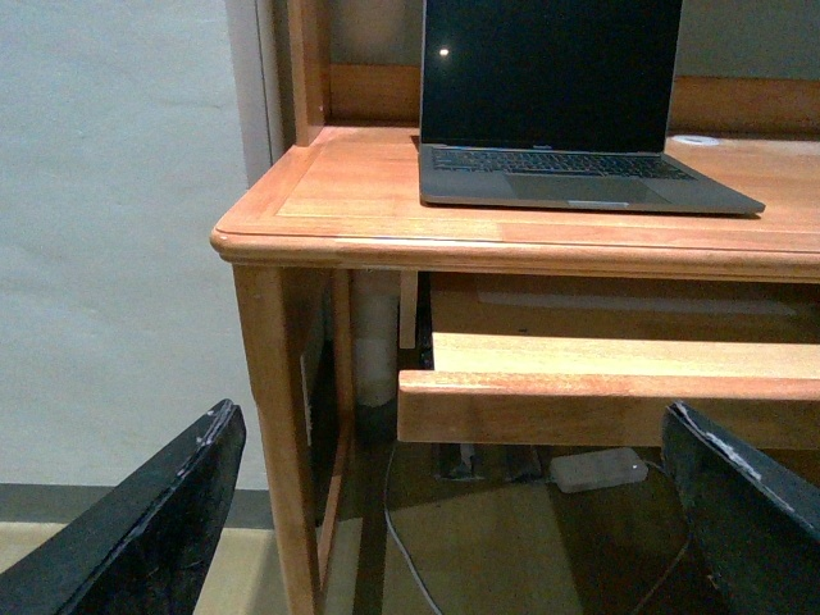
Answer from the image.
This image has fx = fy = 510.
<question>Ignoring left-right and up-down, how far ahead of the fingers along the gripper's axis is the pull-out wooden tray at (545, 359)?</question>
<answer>The pull-out wooden tray is 24.2 cm ahead.</answer>
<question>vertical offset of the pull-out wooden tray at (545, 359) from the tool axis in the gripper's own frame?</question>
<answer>The gripper should go 15.4 cm down.</answer>
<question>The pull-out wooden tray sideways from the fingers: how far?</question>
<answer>Best guess: 9.5 cm to the right.</answer>
